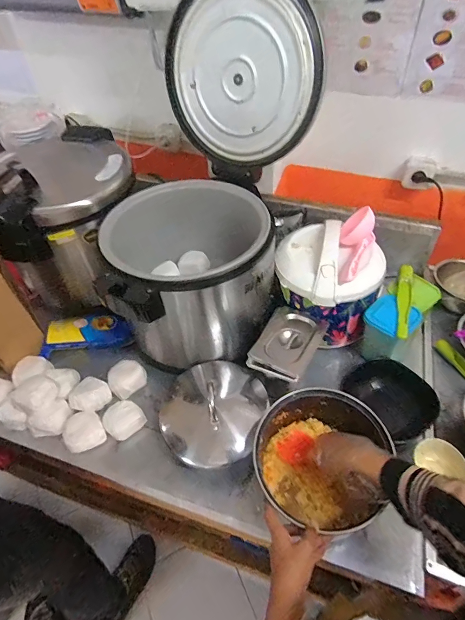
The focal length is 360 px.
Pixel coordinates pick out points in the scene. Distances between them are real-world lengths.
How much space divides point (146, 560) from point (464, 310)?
51.34 inches

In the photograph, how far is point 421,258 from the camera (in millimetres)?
1023

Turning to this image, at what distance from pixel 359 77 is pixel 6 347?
1.131 m

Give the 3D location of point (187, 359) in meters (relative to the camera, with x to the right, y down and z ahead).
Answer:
(-0.106, 0.114, 0.859)

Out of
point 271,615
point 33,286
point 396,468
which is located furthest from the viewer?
point 33,286

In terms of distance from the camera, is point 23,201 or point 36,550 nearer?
point 23,201

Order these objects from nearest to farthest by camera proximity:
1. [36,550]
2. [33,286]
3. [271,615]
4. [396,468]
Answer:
[271,615] < [396,468] < [33,286] < [36,550]

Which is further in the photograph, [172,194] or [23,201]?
[172,194]

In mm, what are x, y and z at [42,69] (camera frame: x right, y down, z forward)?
(-682, -865, 1277)

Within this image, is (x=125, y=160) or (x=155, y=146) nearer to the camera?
(x=125, y=160)

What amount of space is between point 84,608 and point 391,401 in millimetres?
1167

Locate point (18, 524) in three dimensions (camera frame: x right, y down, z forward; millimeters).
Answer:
(-669, 671, 1182)

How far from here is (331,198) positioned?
119.5 cm

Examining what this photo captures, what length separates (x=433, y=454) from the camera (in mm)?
689

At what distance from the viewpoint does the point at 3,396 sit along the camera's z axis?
84.4 centimetres

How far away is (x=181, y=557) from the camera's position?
1.310 metres

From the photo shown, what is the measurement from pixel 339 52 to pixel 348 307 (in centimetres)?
69.3

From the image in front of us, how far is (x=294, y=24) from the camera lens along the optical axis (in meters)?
0.627

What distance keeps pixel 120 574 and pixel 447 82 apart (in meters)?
1.771

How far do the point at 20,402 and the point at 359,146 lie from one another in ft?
3.828

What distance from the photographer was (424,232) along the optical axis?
36.99 inches

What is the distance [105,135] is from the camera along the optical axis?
104.1cm

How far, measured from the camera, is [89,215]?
2.881 ft
